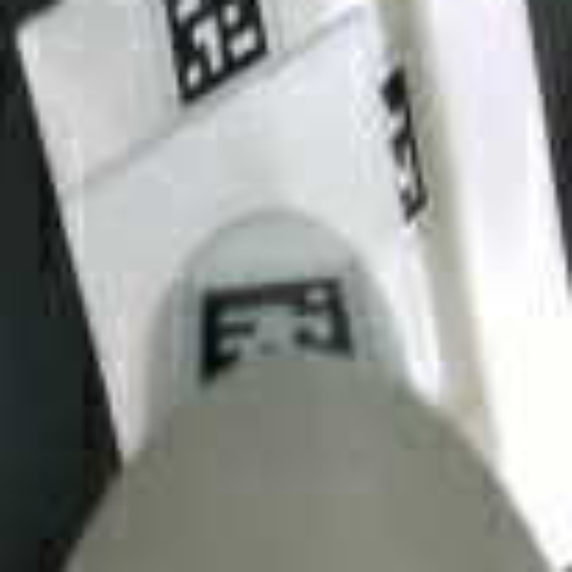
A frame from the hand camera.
**Question:** The spot at (502, 219) — depth?
A. 9.8 centimetres B. 18.9 centimetres
**Answer:** B

**Question:** For this image, determine the depth of the spot at (24, 197).
A. 13.3 centimetres B. 21.2 centimetres
**Answer:** B

**Question:** What's the 3D distance the spot at (497, 8) to the spot at (502, 219)?
A. 0.8 centimetres B. 1.5 centimetres C. 0.5 centimetres D. 2.6 centimetres
**Answer:** D

**Question:** what's the real distance the spot at (563, 36) to the spot at (335, 13)
A. 4.2 centimetres B. 6.1 centimetres C. 9.0 centimetres D. 2.9 centimetres
**Answer:** B

**Question:** Calculate the distance from the spot at (2, 30) to the spot at (302, 413).
A. 14.5 centimetres B. 21.0 centimetres
**Answer:** A

**Question:** what is distance of the spot at (563, 36) to the camera
A. 21.2 centimetres B. 34.2 centimetres
**Answer:** A

**Question:** Tell me how far into the scene the spot at (302, 413) sits, measured from the camera.
A. 3.9 centimetres B. 8.5 centimetres
**Answer:** B

**Question:** Please tell me the depth of the spot at (497, 8) as seen from the camera.
A. 30.2 centimetres B. 50.5 centimetres C. 84.4 centimetres D. 18.1 centimetres
**Answer:** D

